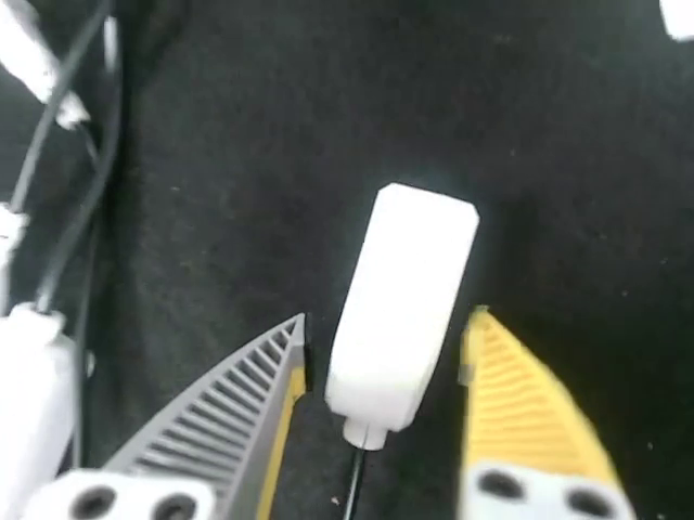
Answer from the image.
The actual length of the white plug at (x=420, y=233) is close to 6 cm.
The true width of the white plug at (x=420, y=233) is 2 cm.
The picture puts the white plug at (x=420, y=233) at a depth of 10 cm.
